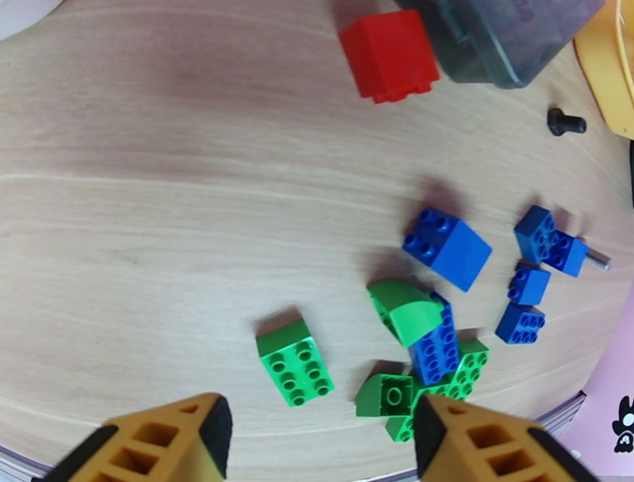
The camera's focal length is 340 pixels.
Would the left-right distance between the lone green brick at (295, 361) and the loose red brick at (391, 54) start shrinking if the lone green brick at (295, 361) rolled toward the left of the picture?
No
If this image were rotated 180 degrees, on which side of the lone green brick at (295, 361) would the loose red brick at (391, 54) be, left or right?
Left
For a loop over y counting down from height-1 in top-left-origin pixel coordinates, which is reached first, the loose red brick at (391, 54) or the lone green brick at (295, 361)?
The lone green brick
